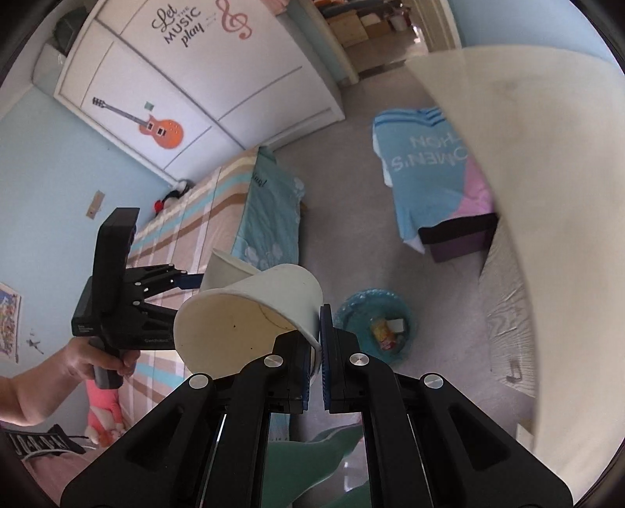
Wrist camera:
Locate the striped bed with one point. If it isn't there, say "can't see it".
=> (195, 219)
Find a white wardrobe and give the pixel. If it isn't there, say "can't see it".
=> (176, 78)
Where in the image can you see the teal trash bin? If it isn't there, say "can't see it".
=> (375, 324)
